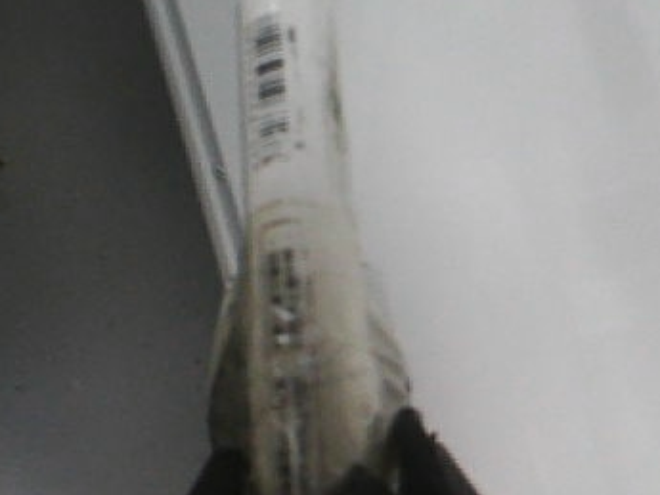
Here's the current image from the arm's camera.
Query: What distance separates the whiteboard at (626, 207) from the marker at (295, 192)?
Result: 0.165 meters
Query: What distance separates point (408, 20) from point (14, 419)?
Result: 0.763 meters
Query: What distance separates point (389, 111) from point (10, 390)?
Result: 0.747 meters
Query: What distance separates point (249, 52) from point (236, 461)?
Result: 0.070 meters
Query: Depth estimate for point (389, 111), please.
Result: 0.325 meters
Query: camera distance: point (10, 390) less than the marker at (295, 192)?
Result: no
